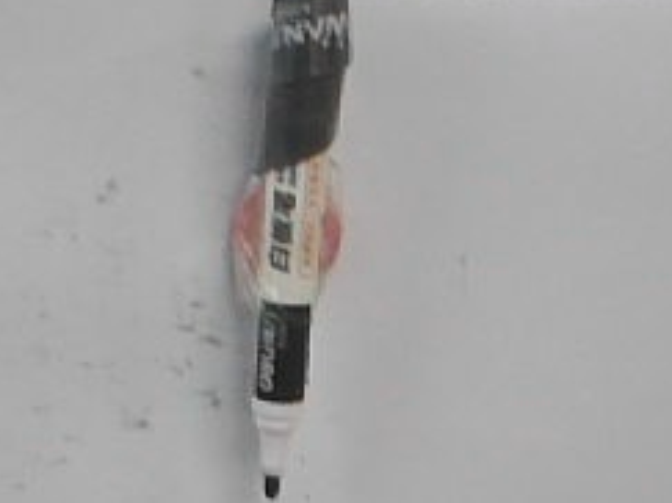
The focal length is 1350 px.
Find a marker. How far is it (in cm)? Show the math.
Position in the image: (288, 219)
Edge pixels: (235, 229), (336, 243)
Span in pixels = √((336 - 235)² + (243 - 229)²) = 102 px
Actual span ≈ 2.8 cm
Depth = focal length × actual span / span in pixels = 1350 × 2.8 / 102 = 37.1 cm
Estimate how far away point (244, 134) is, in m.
0.37
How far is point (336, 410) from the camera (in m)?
0.40
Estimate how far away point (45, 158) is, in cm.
37.7
